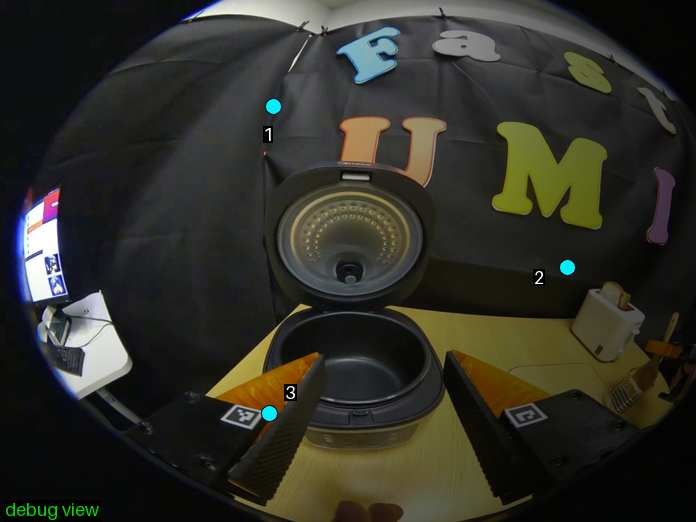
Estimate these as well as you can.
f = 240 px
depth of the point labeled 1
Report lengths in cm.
66.7 centimetres
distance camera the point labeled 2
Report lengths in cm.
43.5 centimetres
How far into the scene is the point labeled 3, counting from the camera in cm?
7.9 centimetres
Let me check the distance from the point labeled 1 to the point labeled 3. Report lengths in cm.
95.6 centimetres
